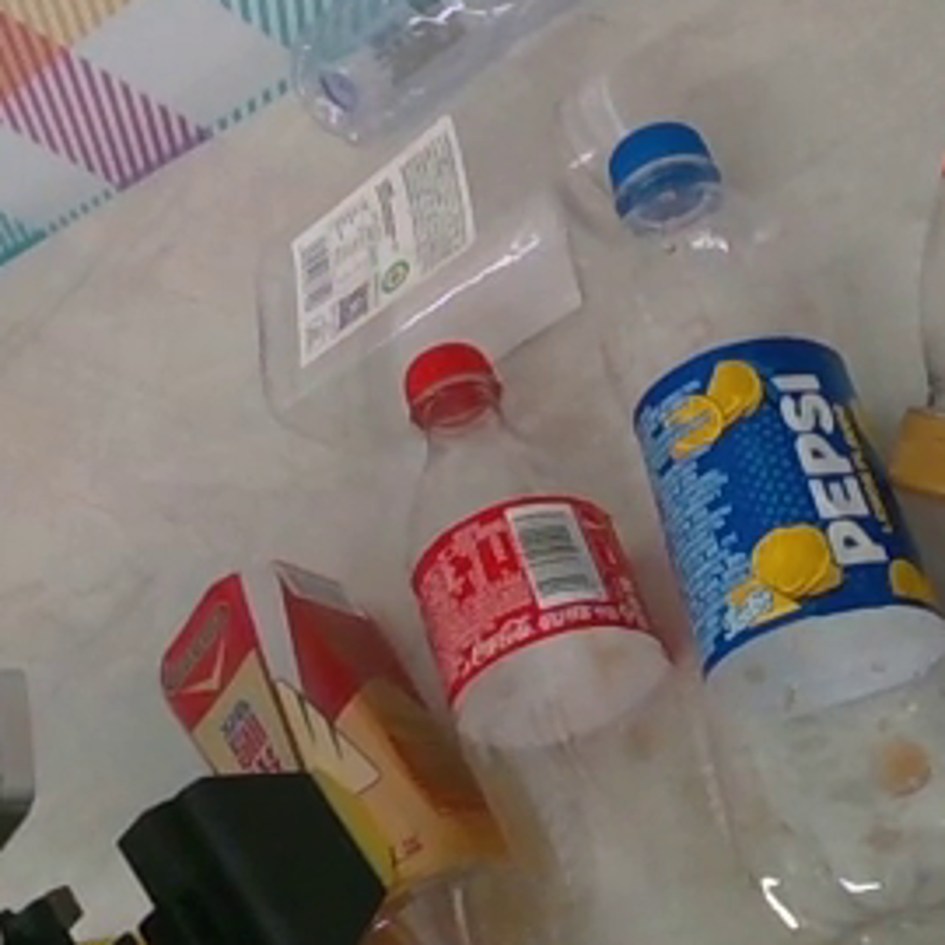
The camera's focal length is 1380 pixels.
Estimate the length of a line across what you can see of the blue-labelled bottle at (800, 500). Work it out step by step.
Physical size: about 21.7 cm
Endpoints: (706, 143), (908, 911)
Size in the image = sqrt((908 - 706)^2 + (911 - 143)^2) = 794 px
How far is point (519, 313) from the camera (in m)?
0.457
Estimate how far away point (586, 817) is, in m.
0.401
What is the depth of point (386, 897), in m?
0.366
